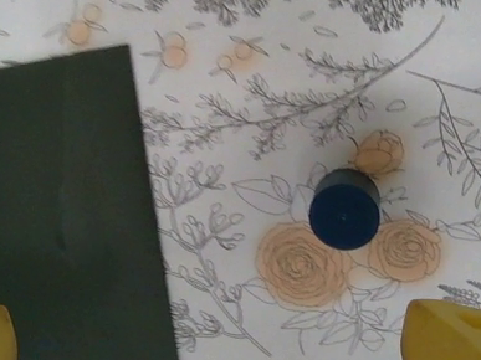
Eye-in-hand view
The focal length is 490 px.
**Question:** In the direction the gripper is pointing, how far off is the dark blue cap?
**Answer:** 3.0 inches

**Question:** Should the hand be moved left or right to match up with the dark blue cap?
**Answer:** right

